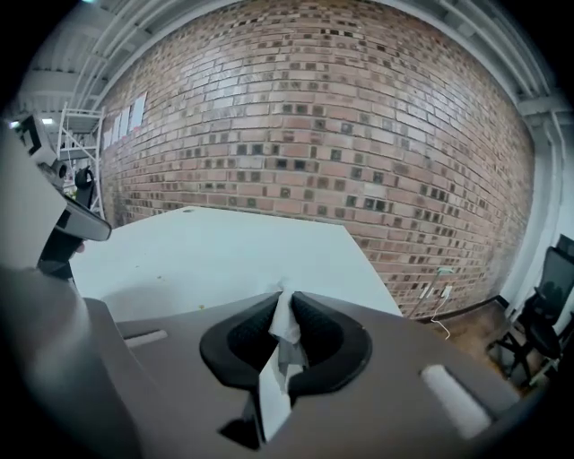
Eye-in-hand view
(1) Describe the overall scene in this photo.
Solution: A wide-angle view looks past a dark gripper holding something white, over a white tabletop in front of a large brick wall. A dark office-style chair stands on the floor at the right, and white pipes or beams run along the ceiling.
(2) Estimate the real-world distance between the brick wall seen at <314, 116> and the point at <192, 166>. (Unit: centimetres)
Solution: About 64.5 centimetres.
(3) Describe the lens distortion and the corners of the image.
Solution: Strong fisheye curvature with dark corners
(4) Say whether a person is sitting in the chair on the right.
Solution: No, the chair on the right is empty.
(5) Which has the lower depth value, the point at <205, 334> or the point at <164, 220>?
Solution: The point at <205, 334>.
